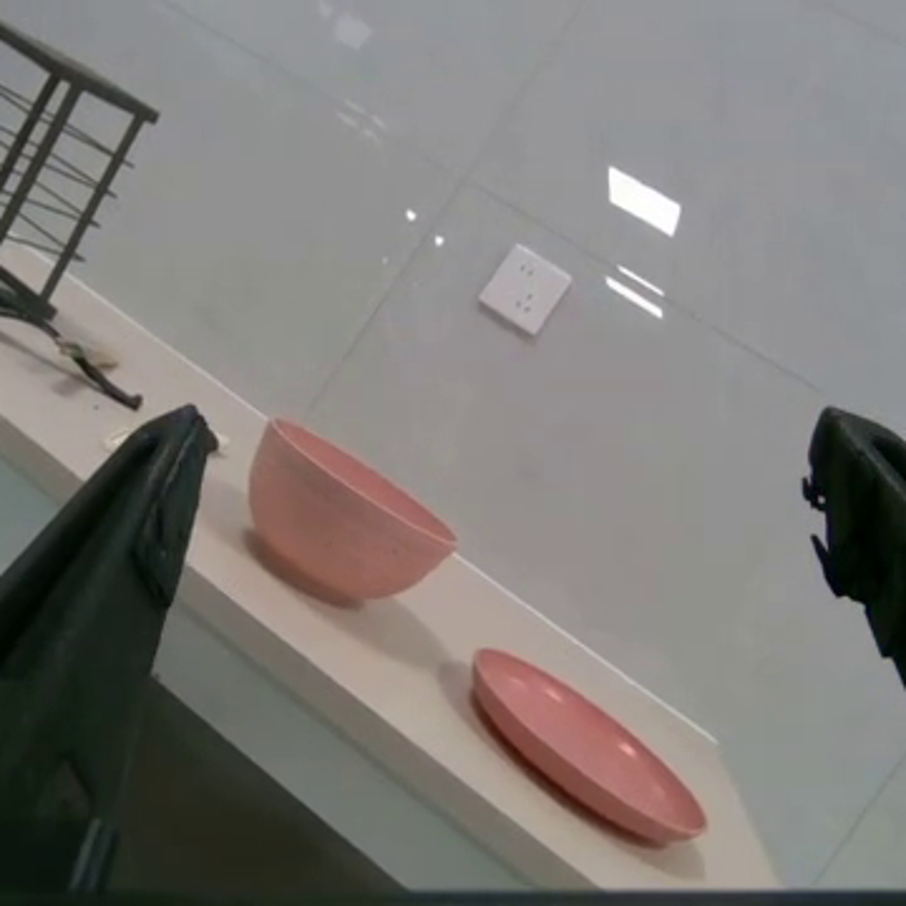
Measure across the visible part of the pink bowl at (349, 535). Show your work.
Physical size ≈ 12.2 cm
Edge pixels: (249, 474), (419, 578)
Apparent size = √((419 - 249)² + (578 - 474)²) = 199 px
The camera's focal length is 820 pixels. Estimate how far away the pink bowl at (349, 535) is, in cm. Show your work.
Depth = focal length × physical size / apparent size = 820 × 12.2 / 199 = 50.3 cm
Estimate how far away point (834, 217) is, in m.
0.917
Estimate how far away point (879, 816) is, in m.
0.874
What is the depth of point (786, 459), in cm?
91.6
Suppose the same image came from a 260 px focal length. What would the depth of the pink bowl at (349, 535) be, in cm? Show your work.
Depth = focal length × physical size / apparent size = 260 × 12.2 / 199 = 15.9 cm
